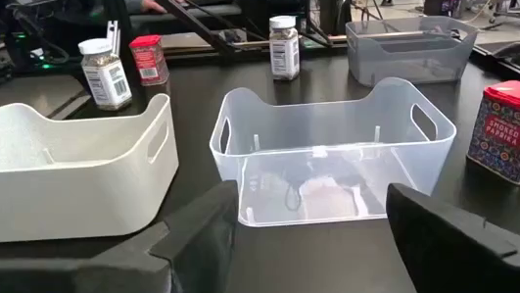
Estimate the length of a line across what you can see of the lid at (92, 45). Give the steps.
Real size ≈ 4.8 cm
Edge pixels: (80, 48), (110, 43)
Size in pixels = √((110 - 80)² + (48 - 43)²) = 30 px
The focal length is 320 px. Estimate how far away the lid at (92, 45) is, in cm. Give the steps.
Distance = focal length · real size / size in pixels = 320 · 4.8 / 30 = 51.2 cm
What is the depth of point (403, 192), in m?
0.095
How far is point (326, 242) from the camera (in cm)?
25.2
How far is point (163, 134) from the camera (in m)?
0.323
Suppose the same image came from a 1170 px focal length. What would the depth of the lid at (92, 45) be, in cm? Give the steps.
Distance = focal length · real size / size in pixels = 1170 · 4.8 / 30 = 187.2 cm
